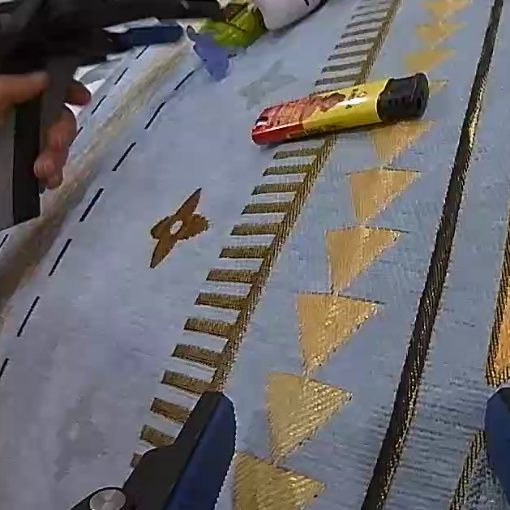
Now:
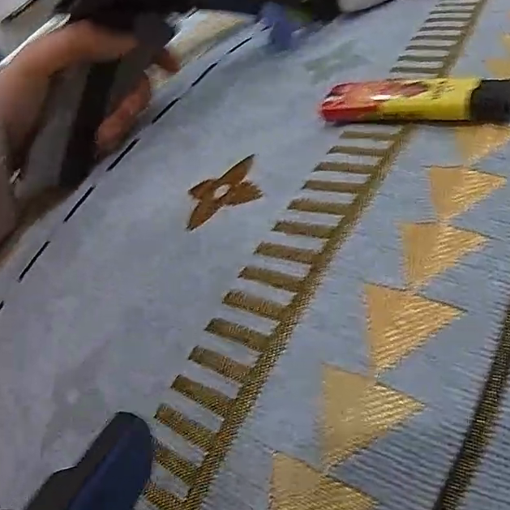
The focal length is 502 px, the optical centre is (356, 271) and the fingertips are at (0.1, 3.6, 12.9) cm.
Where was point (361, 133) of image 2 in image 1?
[290, 151]
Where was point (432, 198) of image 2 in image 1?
[353, 203]
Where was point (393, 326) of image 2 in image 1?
[322, 327]
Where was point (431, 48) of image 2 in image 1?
[351, 54]
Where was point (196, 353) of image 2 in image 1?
[167, 377]
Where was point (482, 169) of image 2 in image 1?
[397, 166]
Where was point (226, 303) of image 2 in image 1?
[186, 329]
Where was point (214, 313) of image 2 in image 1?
[178, 339]
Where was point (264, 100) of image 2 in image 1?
[207, 132]
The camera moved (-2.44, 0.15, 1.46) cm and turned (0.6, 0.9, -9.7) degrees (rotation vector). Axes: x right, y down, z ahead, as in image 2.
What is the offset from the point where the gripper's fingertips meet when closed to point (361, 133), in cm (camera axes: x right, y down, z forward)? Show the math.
Match in image 1: (290, 151)
Lens distortion: small
Without the rotation = (290, 151) rotated by (-0.6, -0.9, 9.7) degrees = (303, 146)
Disparity in x = 303 - 361 = -58 px
Pixels from centre = 303 - 356 = -53 px
Depth = (focal length * move right - pixels from centre * move ahead) / disparity = (502 * (-2.44) - (-53) * 1.46) / (-58) = (-1224.88 - (-77.38)) / (-58) = -1147.5 / (-58) = 19.8 cm
Right of the camera ~ 0.2 cm
Down from the camera ~ -5.6 cm
Offset = (right, down, depth) - fingertips = (0.2, -5.6, 19.8) - (0.1, 3.6, 12.9) = (0.1, -9.2, 6.9) cm
Would the fingertips close on that exact spot? no
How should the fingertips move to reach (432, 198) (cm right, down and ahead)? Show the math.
Match in image 1: (353, 203)
Lens distortion: small
Without the rotation = (353, 203) rotated by (-0.6, -0.9, 9.7) degrees = (356, 208)
Disparity in x = 356 - 432 = -76 px
Pixels from centre = 356 - 356 = 0 px
Depth = (focal length * move right - pixels from centre * move ahead) / disparity = (502 * (-2.44) - 0 * 1.46) / (-76) = (-1224.88 - 0) / (-76) = -1224.88 / (-76) = 16.1 cm
Right of the camera = (x - centre x) * depth / focal length = (432 - 356) * 16.1 / 502 = 2.4 cm
Down from the camera = (y - centre y) * depth / focal length = (198 - 271) * 16.1 / 502 = -2.3 cm
Offset = (right, down, depth) - fingertips = (2.4, -2.3, 16.1) - (0.1, 3.6, 12.9) = (2.3, -5.9, 3.2) cm
Would the fingertips close on that exact spot? no
